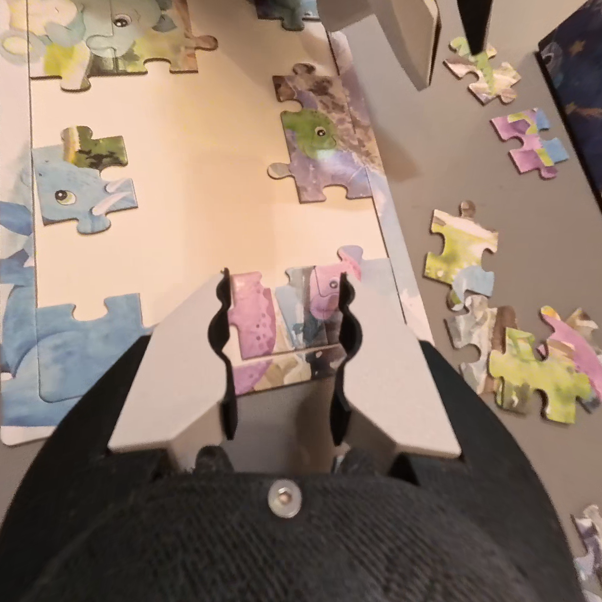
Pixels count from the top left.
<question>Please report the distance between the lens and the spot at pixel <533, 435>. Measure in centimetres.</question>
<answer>Around 17 centimetres.</answer>
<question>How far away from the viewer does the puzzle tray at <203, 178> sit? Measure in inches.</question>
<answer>About 6 inches from the camera.</answer>
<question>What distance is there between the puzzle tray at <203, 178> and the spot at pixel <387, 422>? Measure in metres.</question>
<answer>My estimate is 0.16 metres.</answer>
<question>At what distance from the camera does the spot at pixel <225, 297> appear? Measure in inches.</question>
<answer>Estimated at 5 inches.</answer>
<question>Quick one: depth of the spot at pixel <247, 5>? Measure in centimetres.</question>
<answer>The spot at pixel <247, 5> sits about 20 centimetres away.</answer>
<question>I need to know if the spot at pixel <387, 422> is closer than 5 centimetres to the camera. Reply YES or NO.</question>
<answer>NO</answer>
